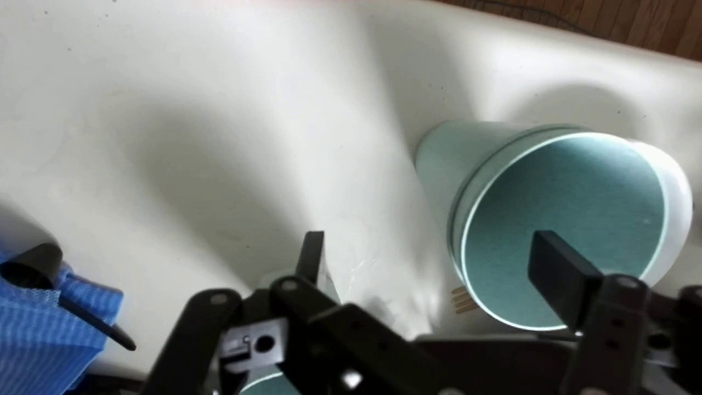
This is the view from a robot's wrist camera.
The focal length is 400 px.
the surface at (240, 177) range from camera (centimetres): 29.0
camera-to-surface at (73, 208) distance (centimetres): 28.5
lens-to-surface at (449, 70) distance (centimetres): 28.0
